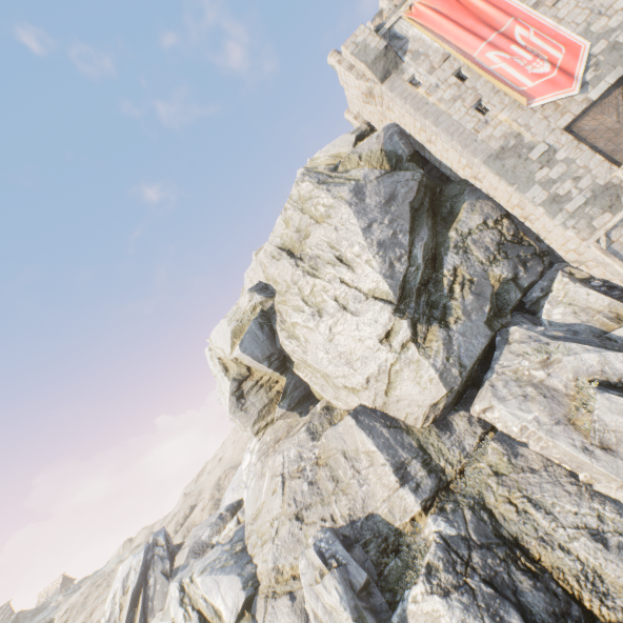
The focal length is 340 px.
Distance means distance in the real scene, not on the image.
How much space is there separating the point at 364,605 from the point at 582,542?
6.85 metres

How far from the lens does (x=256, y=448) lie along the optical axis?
838 inches

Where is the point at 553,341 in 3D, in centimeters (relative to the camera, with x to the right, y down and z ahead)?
(917, 115, 1274)

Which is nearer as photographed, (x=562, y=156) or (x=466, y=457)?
(x=466, y=457)

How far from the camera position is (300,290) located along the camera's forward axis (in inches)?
723

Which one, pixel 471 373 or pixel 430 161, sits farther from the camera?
pixel 430 161

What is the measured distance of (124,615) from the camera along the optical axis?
18279 mm

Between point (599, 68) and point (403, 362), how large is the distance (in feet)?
48.0

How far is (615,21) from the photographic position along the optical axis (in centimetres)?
1422

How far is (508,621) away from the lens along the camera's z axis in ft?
29.1

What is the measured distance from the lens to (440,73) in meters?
16.1

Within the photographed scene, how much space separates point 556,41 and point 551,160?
530 cm

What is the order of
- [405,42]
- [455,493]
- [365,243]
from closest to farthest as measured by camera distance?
[455,493]
[365,243]
[405,42]

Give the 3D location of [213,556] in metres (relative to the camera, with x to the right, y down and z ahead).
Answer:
(-4.92, 12.26, 16.60)

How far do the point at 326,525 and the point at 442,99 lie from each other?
19.7m

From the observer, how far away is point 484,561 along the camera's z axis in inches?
401

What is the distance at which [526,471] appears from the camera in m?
11.6

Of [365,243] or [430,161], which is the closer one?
[365,243]

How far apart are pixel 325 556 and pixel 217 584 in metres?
6.28

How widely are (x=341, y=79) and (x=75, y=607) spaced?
53095 millimetres

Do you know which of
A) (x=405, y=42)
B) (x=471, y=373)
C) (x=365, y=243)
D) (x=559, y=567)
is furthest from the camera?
(x=405, y=42)

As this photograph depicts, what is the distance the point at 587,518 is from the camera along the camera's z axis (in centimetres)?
1002

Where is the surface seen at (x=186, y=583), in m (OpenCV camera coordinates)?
(-5.82, 12.71, 15.45)
